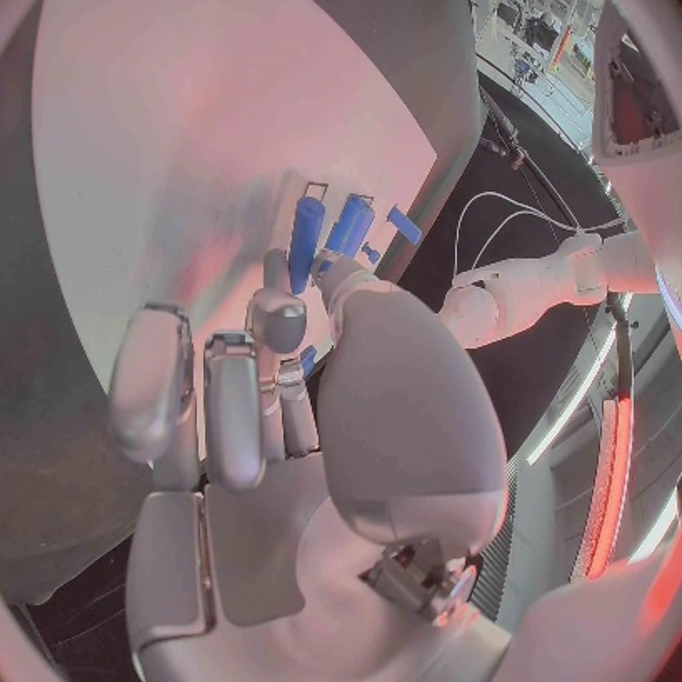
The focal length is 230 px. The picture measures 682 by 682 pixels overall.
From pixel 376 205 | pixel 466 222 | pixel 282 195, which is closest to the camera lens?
pixel 282 195

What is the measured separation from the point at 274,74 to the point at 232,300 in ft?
0.349

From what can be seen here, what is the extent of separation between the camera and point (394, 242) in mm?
383

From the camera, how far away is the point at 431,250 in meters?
0.692

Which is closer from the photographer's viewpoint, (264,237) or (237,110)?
(237,110)

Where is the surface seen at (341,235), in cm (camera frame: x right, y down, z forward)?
(0.1, -5.7, 14.6)

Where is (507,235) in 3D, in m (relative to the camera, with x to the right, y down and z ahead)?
(0.516, -0.245, 0.558)

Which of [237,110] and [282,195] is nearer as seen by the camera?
[237,110]

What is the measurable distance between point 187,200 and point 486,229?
75.9 centimetres

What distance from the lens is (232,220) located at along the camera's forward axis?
3.77 inches

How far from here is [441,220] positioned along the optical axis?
640 millimetres

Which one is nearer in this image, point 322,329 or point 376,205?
point 376,205

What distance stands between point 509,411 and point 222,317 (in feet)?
4.015

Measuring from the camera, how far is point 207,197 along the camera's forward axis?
0.252 ft

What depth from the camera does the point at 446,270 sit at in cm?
71.1

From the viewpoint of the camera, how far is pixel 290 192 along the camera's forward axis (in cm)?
11.5

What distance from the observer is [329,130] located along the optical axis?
0.106 m

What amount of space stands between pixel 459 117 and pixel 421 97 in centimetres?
18.1

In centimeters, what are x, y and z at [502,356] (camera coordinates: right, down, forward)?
(72.5, 6.3, 87.5)

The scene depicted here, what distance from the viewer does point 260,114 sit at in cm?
7.1

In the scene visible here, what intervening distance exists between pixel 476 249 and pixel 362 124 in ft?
2.149

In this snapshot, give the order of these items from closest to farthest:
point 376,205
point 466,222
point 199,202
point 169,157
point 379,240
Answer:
point 169,157, point 199,202, point 376,205, point 379,240, point 466,222

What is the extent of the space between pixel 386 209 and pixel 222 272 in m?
0.198
